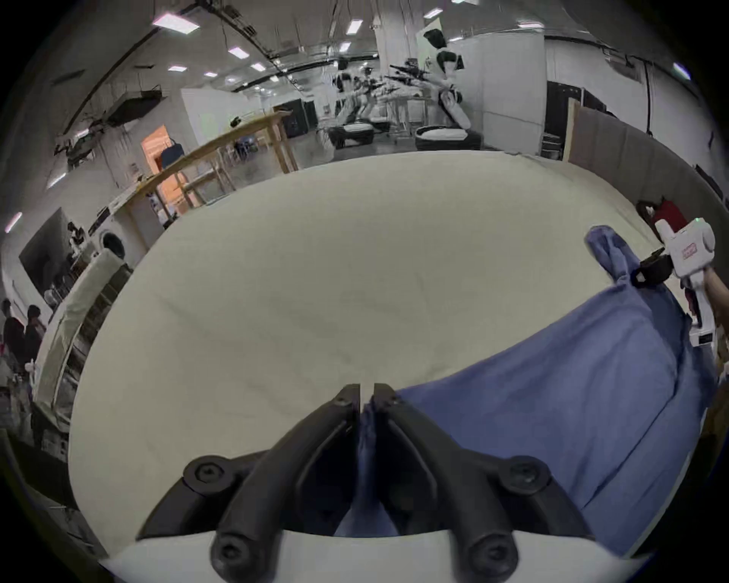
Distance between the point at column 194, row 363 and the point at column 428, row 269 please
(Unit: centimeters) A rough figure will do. approximately 32 cm
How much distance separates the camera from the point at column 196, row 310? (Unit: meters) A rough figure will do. approximately 0.27 m
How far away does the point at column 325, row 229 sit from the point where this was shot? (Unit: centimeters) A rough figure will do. approximately 36 cm
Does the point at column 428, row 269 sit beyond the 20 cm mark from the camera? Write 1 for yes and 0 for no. 1
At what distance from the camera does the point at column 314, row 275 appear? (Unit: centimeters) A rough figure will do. approximately 28 cm
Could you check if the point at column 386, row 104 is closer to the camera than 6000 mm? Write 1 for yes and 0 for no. 1
